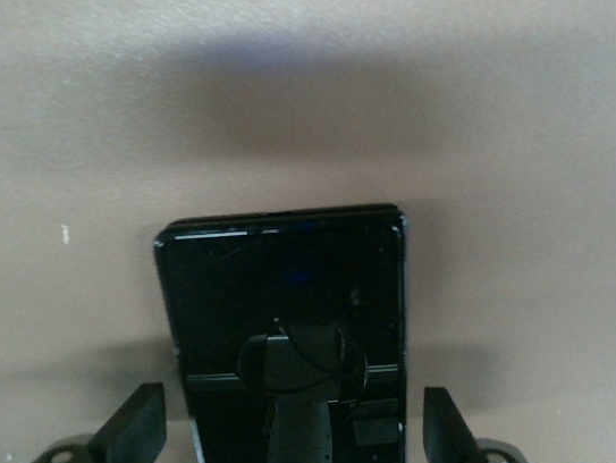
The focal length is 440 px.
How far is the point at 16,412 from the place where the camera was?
15.4 cm

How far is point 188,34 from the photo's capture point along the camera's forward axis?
0.113m

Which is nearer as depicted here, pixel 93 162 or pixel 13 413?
pixel 93 162

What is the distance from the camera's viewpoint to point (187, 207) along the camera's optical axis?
129 mm

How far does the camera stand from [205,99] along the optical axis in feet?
0.390

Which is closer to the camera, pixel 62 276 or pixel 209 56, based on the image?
pixel 209 56

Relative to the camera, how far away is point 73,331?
0.470 feet

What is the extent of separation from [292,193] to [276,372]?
56 millimetres

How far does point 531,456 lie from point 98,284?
0.556ft

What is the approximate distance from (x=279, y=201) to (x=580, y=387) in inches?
5.03

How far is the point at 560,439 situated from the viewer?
0.530 feet

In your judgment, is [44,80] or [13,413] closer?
[44,80]

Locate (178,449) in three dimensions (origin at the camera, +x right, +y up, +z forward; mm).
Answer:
(-47, -80, 161)

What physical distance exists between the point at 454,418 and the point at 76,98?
0.136m

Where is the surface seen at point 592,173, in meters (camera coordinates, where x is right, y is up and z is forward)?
(0.085, 0.017, 0.126)

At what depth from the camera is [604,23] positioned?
11.2 cm

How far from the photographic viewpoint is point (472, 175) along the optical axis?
0.126 meters

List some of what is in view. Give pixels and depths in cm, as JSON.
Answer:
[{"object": "phone", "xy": [285, 304], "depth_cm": 12.9}]
